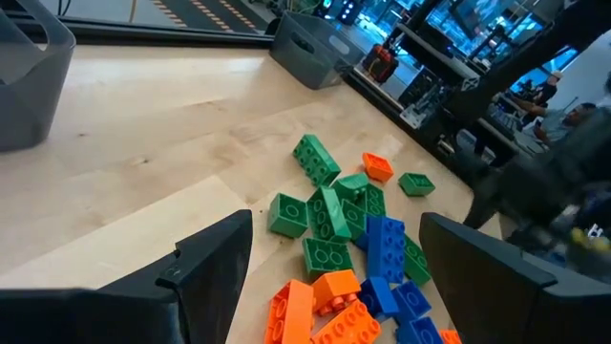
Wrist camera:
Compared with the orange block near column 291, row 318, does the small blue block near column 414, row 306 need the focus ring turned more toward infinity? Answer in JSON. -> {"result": "yes"}
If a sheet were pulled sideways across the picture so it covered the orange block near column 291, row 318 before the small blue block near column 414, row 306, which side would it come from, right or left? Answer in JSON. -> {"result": "left"}
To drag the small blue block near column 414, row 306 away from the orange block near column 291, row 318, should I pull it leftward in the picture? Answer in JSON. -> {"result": "no"}
